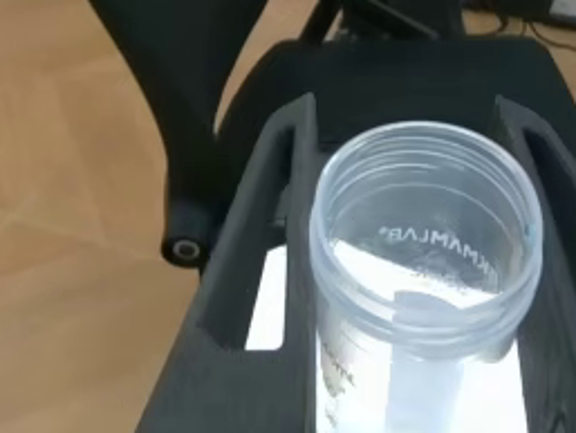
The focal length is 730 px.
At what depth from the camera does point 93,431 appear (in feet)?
3.500

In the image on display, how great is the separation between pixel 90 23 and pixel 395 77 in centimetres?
116.3

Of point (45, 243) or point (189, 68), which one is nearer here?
point (189, 68)

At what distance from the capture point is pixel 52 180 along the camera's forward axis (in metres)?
1.438

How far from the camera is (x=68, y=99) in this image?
1.608m

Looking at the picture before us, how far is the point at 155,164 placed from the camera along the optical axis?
1.451 m

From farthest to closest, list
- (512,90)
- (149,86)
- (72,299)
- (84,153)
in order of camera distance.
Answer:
(84,153) → (72,299) → (512,90) → (149,86)

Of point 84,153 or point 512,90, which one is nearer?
point 512,90

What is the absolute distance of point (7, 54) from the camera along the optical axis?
172.9 cm

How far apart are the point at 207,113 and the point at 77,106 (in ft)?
3.735

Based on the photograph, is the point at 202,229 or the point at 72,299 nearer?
the point at 202,229

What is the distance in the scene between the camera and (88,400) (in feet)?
3.614

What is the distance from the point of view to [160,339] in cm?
116.4

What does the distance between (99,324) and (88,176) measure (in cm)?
36.0

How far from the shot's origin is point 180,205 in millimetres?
547

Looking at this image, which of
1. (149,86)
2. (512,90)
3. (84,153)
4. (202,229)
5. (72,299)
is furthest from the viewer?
(84,153)

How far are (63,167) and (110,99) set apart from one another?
220mm

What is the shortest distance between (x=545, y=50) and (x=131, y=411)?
767 millimetres

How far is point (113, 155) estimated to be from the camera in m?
1.470

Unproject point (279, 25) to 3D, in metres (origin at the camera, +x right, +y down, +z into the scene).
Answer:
(-0.021, -0.489, 1.832)

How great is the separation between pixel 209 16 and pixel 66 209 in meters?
0.883

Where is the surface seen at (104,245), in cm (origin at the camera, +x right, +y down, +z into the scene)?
(-31.9, 4.8, 130.9)

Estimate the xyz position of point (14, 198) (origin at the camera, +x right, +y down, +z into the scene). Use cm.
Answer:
(-51.3, -3.7, 140.9)
